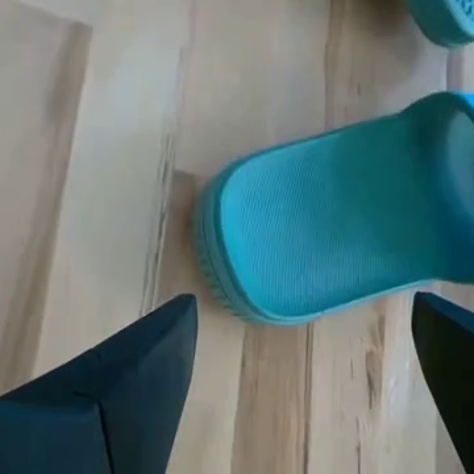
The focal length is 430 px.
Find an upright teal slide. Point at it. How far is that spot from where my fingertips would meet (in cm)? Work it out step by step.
Where the fingertips would meet: pixel (310, 312), depth ~ 10.9 cm
Upright teal slide: pixel (368, 212), depth ~ 21.8 cm
Ahead = object depth - fingertip depth = 21.8 - 10.9 = 10.9 cm
Right of the fingertips ~ 4.0 cm
Down from the fingertips ~ -3.2 cm
Distance = sqrt(ahead**2 + right**2 + down**2) = sqrt(10.9**2 + 4.0**2 + (-3.2)**2) = 12.0 cm
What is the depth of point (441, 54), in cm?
29.3
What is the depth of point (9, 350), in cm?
16.4
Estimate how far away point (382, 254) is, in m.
0.22
